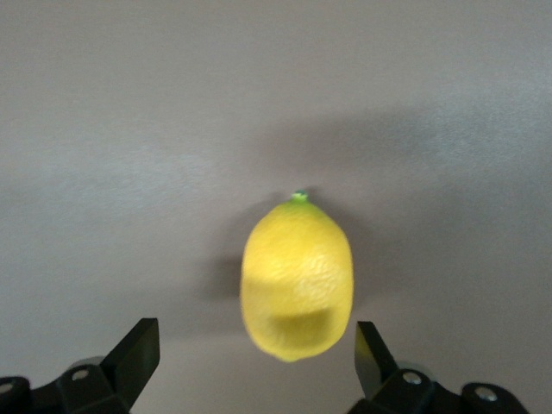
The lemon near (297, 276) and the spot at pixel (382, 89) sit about 12.9 cm from each other.
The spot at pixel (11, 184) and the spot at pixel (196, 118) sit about 12.8 cm from each other.
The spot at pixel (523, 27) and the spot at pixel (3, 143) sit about 33.2 cm from each other.
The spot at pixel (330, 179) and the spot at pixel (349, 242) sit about 4.4 cm from each other.
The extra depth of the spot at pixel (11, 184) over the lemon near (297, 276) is 4.7 cm.
